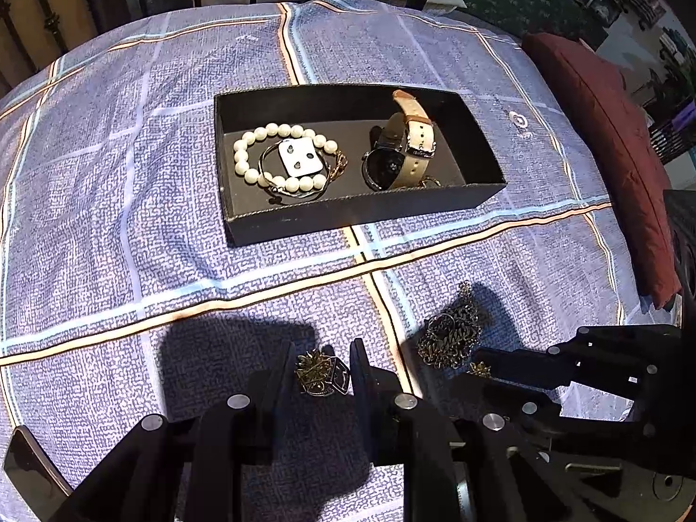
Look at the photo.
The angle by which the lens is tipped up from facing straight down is 25°.
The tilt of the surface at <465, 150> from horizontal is 89°.
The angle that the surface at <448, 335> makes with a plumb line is 79°.
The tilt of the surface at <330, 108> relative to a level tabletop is 85°.
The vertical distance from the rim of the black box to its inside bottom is 0.042 m.
